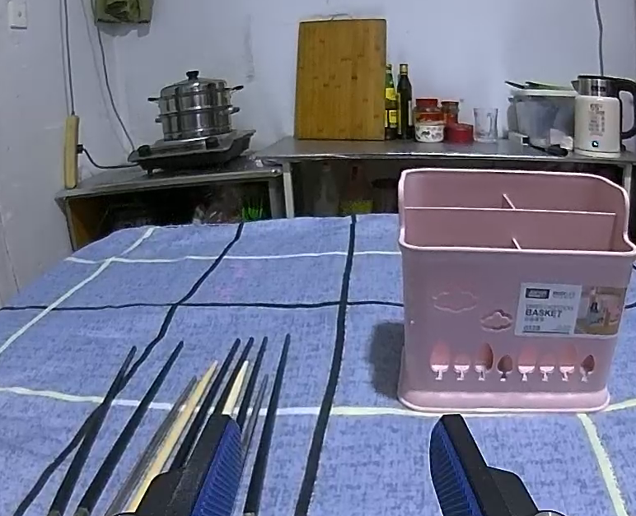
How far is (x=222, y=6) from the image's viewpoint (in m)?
1.690

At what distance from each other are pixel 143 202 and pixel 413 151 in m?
0.872

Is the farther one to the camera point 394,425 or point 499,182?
point 499,182

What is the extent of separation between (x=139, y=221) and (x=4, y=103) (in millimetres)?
599

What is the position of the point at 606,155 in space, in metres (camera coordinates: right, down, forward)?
(0.802, -0.305, 1.240)

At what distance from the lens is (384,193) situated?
1.711 m

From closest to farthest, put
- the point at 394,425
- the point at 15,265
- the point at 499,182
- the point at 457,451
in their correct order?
the point at 457,451, the point at 394,425, the point at 499,182, the point at 15,265

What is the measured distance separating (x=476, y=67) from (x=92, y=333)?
160.7 cm

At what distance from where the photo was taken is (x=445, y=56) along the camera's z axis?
1647mm

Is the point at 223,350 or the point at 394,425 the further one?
the point at 223,350

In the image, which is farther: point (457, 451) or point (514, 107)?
point (514, 107)

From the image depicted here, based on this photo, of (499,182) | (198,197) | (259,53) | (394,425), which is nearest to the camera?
(394,425)

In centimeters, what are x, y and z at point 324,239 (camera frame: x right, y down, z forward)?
(0.8, -2.5, 66.3)

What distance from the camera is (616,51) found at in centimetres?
153.2

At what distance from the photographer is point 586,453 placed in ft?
0.812

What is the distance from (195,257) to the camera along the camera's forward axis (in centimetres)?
63.9

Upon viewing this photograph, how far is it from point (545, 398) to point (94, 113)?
174.2 cm

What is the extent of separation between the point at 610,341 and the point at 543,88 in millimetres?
1417

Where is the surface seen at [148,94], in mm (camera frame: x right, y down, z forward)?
(-649, -639, 1813)

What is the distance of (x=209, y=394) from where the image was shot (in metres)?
0.341

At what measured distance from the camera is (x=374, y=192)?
171.7 cm

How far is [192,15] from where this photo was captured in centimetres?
170.8

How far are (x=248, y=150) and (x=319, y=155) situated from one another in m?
0.519
